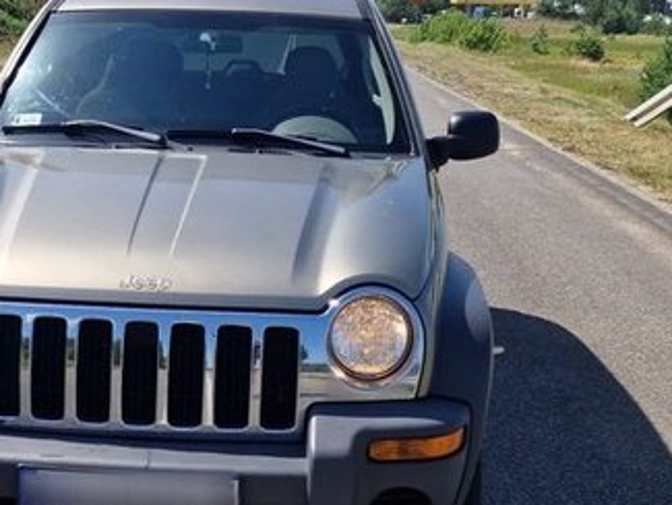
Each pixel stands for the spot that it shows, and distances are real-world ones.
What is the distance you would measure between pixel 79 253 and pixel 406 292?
3.05ft

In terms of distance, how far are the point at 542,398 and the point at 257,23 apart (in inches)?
88.1

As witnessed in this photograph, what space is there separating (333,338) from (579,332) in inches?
148

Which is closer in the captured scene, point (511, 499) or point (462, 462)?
point (462, 462)

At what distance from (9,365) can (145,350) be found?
1.27 ft

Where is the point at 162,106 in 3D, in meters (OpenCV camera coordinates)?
(-0.68, -0.57, 4.24)

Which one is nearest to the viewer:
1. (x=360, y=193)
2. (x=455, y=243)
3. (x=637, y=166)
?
(x=360, y=193)

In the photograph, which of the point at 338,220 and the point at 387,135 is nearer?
the point at 338,220

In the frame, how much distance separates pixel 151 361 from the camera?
297 cm

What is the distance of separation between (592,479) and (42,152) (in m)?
2.47

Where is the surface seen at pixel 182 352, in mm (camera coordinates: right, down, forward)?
(-417, 271, 2967)

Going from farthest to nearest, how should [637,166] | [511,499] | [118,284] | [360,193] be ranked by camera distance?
[637,166] > [511,499] > [360,193] > [118,284]

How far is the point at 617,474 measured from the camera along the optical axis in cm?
455

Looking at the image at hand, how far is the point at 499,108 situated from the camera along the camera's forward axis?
20968 millimetres

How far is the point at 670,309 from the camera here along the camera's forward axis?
7.17m

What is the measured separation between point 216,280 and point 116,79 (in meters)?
1.65

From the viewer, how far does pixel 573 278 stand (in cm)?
782

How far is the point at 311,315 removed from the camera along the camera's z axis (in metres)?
3.03

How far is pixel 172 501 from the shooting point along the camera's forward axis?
2.89m

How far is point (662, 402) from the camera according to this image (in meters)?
5.45

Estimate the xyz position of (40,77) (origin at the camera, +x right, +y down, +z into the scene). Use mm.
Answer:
(-1220, -721, 4409)

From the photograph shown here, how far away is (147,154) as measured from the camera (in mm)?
3836

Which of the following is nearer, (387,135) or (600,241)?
(387,135)
